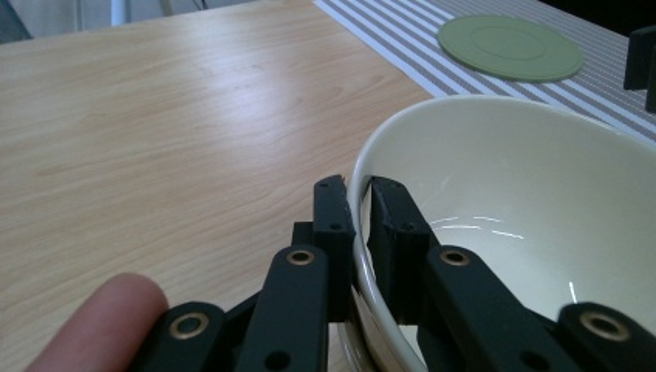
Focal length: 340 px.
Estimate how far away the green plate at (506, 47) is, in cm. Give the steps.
True size: about 15.8 cm
Edges: (438, 34), (582, 62)
Apparent size = sqrt((582 - 438)^2 + (62 - 34)^2) = 147 px
Depth = focal length * true size / apparent size = 340 * 15.8 / 147 = 36.5 cm
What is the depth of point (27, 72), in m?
0.338
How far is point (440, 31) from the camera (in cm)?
40.7
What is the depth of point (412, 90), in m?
0.329
